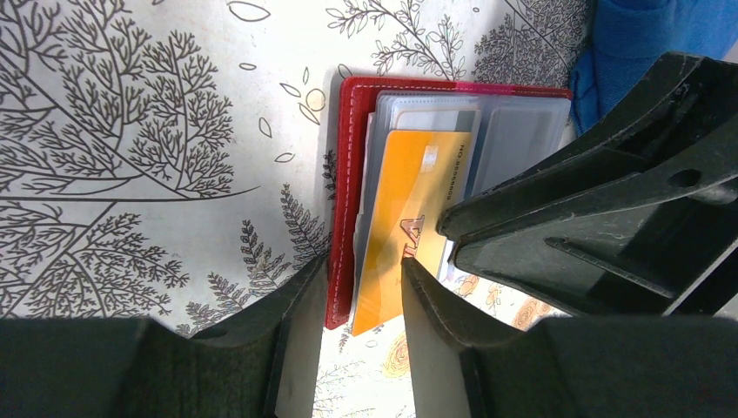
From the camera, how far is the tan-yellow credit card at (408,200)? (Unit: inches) 5.8 in
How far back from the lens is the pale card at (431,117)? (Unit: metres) 0.138 m
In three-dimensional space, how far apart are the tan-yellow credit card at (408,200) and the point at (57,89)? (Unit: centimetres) 10.9 cm
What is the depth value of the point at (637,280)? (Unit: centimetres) 13.6 cm
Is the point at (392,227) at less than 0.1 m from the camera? Nope
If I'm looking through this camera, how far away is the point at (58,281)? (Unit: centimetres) 9.8 cm
